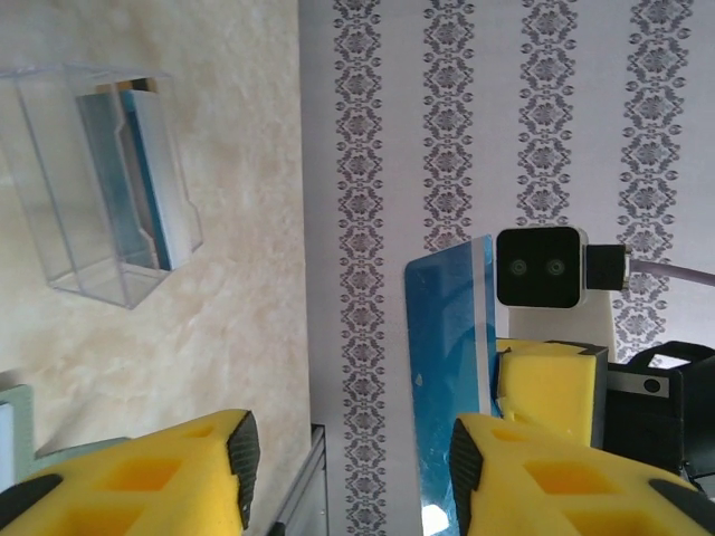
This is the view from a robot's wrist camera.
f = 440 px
> To get my fingers lined up with the card at column 447, row 357, which way and how far do I move sideways? I need it in mm.
Estimate: 28 millimeters right.
> If the hand keeps moving straight where it points, how far until the fingertips are level with the card at column 447, row 357? I need it in mm.
39 millimeters.
